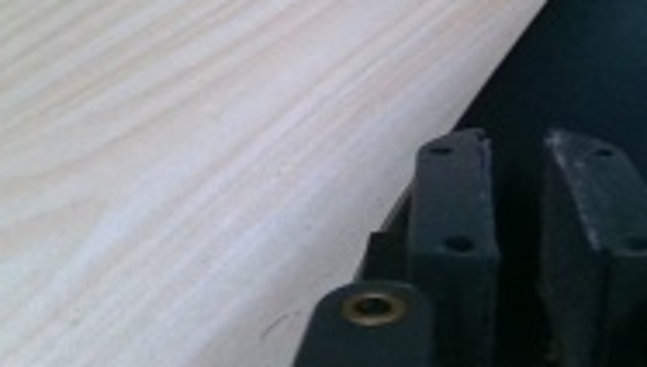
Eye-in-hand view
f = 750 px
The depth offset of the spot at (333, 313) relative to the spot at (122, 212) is -13.8 cm.
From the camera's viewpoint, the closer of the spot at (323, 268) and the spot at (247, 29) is the spot at (323, 268).
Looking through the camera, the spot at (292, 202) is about 21.5 cm away.
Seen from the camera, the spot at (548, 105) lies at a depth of 13.1 cm.
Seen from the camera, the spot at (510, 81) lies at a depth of 13.6 cm.
